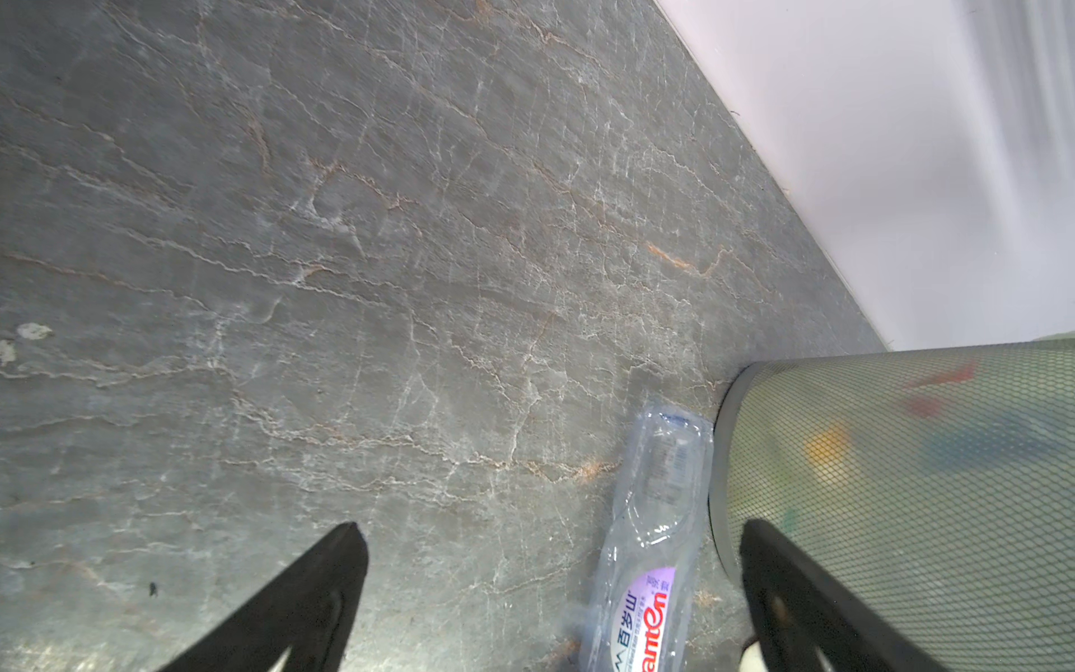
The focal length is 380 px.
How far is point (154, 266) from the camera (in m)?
0.15
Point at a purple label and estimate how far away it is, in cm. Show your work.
Location: (640, 617)
Opposite edges: (613, 614), (665, 623)
Apparent size = √((665 - 613)² + (623 - 614)²) = 53 px
True size ≈ 2.8 cm
Distance = focal length × true size / apparent size = 380 × 2.8 / 53 = 20.1 cm
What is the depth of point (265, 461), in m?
0.16
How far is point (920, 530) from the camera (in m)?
0.21
